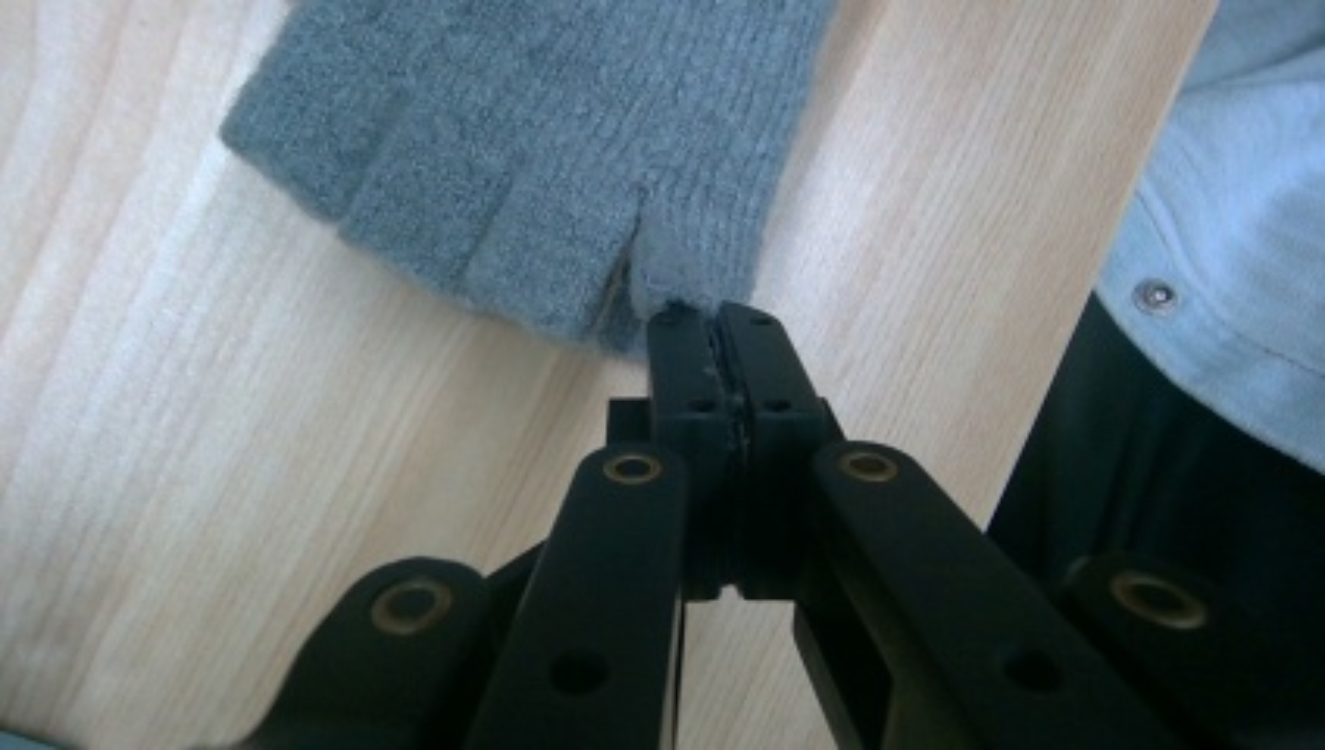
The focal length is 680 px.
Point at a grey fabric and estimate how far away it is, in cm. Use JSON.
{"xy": [532, 145], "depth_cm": 12.4}
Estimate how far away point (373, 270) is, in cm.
14.6
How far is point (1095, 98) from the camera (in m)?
0.18
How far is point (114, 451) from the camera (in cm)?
13.8
